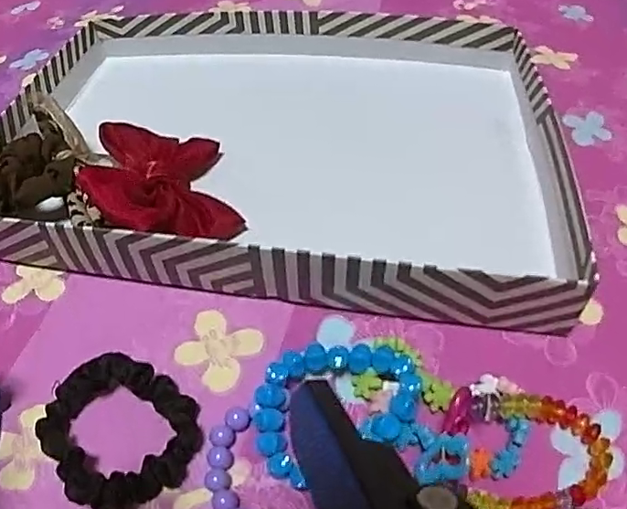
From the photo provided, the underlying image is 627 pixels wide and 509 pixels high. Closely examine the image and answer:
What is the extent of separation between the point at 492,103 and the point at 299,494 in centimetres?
27.3

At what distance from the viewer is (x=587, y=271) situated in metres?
0.221

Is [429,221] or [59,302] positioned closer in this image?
[59,302]

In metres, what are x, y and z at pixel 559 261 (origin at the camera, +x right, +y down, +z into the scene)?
(0.123, 0.004, 0.256)

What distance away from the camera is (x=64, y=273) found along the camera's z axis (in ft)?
0.874

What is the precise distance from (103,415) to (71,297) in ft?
0.234

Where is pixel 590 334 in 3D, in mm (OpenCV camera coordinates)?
(133, 36, 238)

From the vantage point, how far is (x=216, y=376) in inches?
9.00

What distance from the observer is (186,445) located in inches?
7.78

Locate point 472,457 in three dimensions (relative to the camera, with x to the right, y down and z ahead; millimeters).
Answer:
(65, 75, 198)

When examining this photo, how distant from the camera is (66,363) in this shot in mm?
231

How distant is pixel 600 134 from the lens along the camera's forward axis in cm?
33.6

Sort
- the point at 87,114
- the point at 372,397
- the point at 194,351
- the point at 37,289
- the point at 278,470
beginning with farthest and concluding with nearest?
the point at 87,114 → the point at 37,289 → the point at 194,351 → the point at 372,397 → the point at 278,470

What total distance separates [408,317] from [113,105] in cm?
25.3

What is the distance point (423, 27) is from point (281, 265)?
234 millimetres

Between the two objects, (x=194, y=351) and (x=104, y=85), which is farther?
(x=104, y=85)

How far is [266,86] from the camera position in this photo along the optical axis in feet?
1.218

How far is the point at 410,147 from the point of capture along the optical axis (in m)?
0.323

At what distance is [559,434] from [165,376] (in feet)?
0.544

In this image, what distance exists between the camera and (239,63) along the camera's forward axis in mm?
393

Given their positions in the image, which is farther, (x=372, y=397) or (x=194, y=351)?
(x=194, y=351)

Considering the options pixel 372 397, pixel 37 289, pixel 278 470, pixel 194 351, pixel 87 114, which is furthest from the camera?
pixel 87 114

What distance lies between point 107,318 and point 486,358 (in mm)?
174
